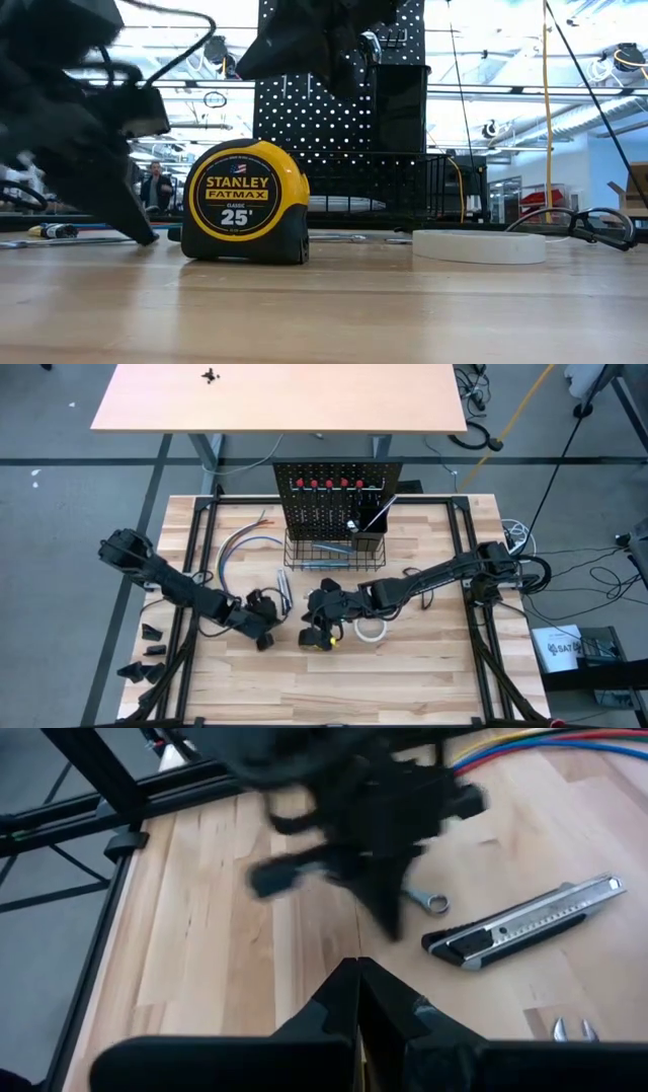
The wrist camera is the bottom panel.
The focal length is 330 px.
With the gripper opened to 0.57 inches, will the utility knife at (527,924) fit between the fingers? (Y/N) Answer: N
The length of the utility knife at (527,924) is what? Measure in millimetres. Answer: 145 millimetres
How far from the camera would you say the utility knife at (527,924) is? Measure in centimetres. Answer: 23.7 centimetres
